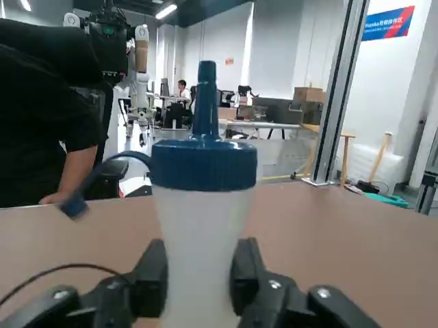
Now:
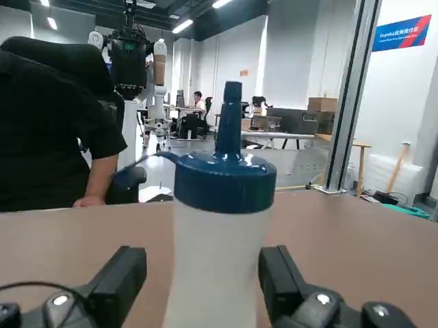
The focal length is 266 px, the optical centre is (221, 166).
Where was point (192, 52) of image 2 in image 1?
[176, 39]
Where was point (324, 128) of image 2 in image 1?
[309, 118]
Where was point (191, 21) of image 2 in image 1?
[175, 6]
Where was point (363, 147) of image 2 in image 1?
[347, 137]
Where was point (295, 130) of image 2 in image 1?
[280, 120]
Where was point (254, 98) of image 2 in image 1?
[239, 87]
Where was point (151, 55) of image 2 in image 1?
[132, 40]
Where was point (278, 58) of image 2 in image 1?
[265, 47]
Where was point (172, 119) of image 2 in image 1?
[156, 109]
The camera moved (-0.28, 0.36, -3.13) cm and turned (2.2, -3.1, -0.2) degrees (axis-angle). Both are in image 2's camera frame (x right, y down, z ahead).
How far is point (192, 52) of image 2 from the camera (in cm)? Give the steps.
In image 1: (176, 39)
Lens distortion: small
With the camera's turn undone = (176, 39) rotated by (-2.2, 3.1, 0.2) degrees = (192, 52)
Shift in x = 192 − 192 = 0 px, too small to triangulate
Depth ≈ 622.5 cm
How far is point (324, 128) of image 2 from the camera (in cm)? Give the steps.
In image 1: (309, 118)
Lens distortion: small
With the camera's turn undone = (309, 118) rotated by (-2.2, 3.1, 0.2) degrees = (325, 128)
Shift in x = 325 − 324 = 1 px, too small to triangulate
Depth ≈ 264.8 cm
